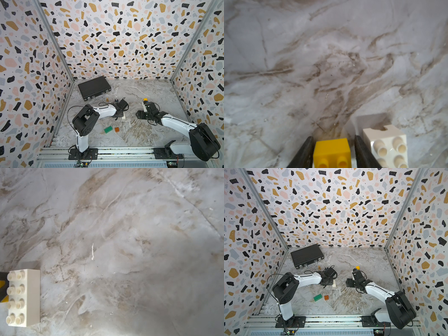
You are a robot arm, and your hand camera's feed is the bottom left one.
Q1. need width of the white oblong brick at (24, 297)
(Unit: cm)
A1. around 3.8 cm

